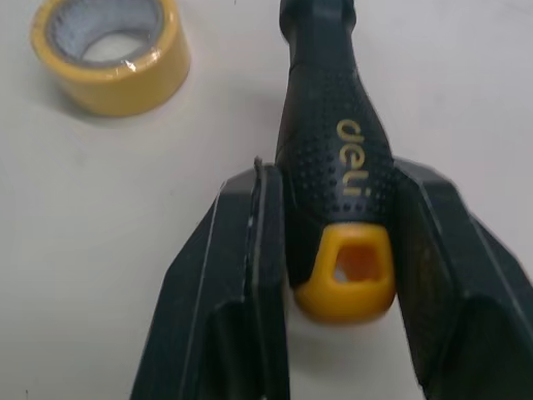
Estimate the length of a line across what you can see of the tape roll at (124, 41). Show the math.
Real size: about 4.3 cm
Edge pixels: (44, 64), (181, 26)
Size in the image = sqrt((181 - 44)^2 + (64 - 26)^2) = 142 px
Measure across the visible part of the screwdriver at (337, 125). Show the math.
Real size: about 2.2 cm
Edge pixels: (279, 132), (380, 121)
Size in the image = sqrt((380 - 279)^2 + (132 - 121)^2) = 102 px
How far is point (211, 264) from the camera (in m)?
0.062
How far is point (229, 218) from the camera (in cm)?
6.9
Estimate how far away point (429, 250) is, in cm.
6.5
